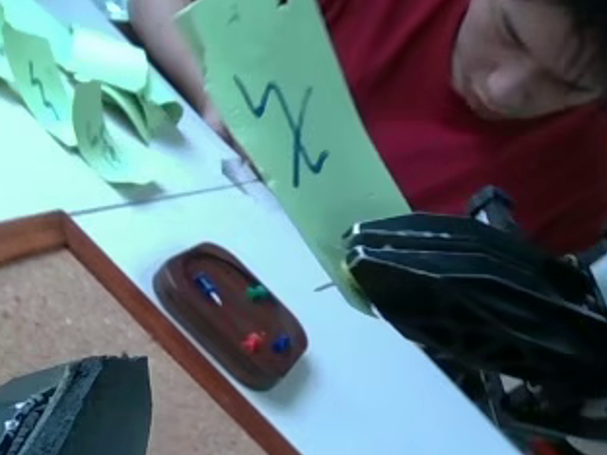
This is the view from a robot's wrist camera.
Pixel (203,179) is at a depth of 60 centimetres.
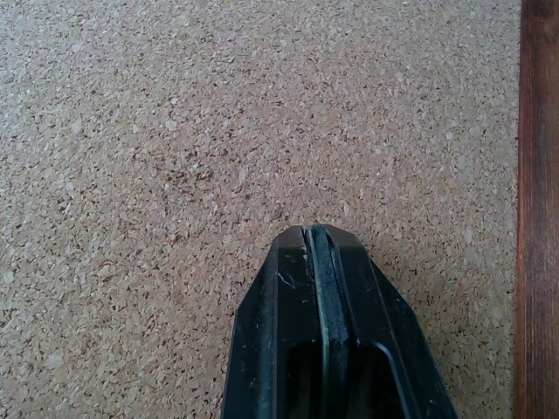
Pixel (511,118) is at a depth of 12 centimetres.
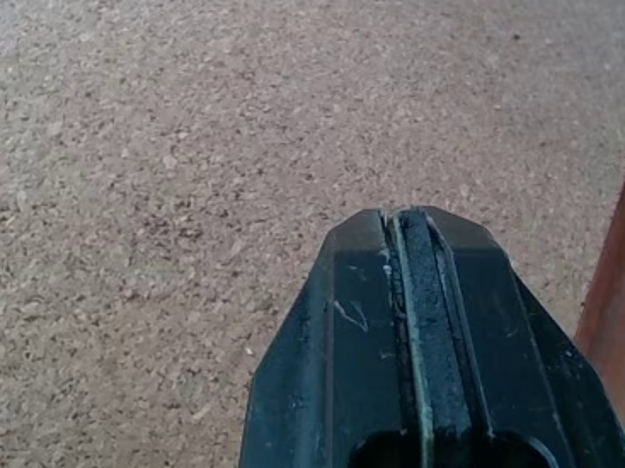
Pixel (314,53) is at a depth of 22 centimetres.
